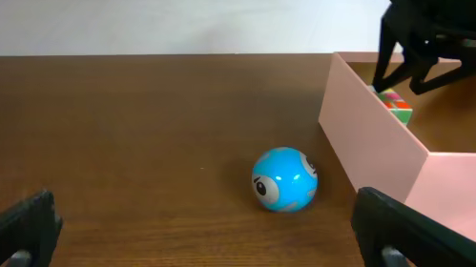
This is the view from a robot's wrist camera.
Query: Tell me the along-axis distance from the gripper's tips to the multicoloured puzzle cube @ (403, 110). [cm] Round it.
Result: ~23 cm
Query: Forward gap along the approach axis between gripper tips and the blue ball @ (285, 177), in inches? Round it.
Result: ~5 in
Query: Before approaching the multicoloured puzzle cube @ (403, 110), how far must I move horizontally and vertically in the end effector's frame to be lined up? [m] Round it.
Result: Right: 0.22 m and down: 0.09 m
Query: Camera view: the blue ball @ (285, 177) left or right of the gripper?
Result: Right
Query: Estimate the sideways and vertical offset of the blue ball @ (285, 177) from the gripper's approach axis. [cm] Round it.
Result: Right: 7 cm and down: 11 cm
